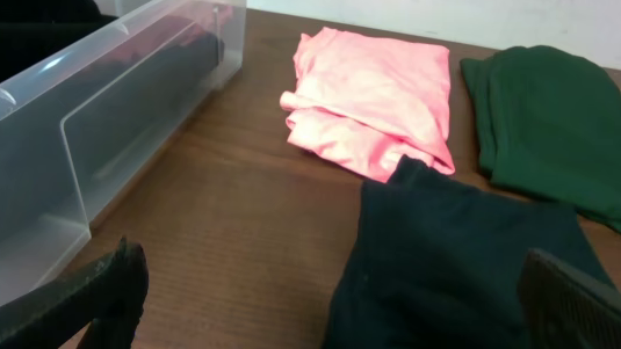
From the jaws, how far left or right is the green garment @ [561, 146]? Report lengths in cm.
right: 20.6 cm
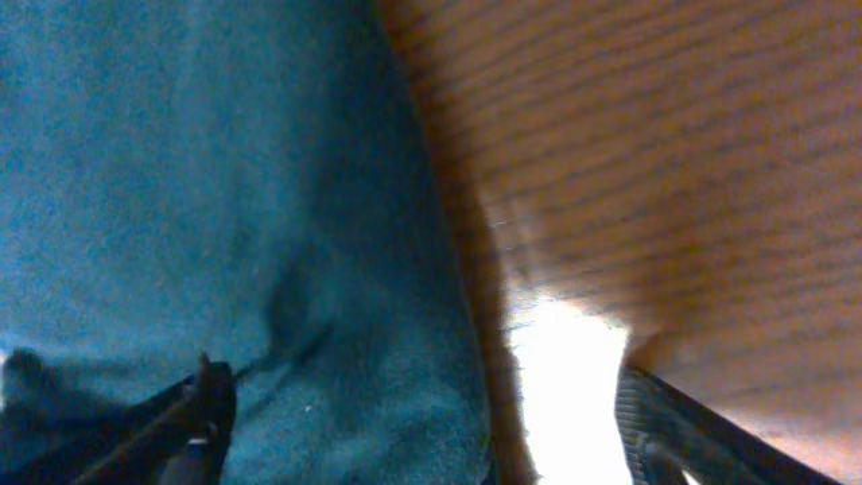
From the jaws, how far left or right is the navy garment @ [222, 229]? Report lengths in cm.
left: 4.6 cm
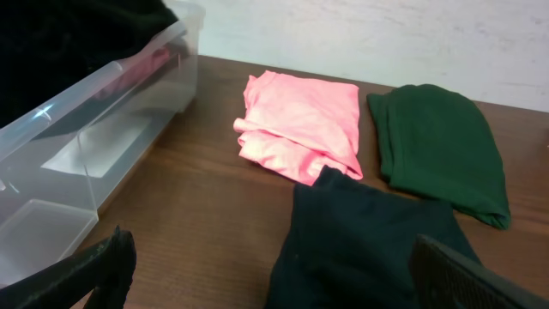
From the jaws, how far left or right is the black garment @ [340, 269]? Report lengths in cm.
right: 5.4 cm
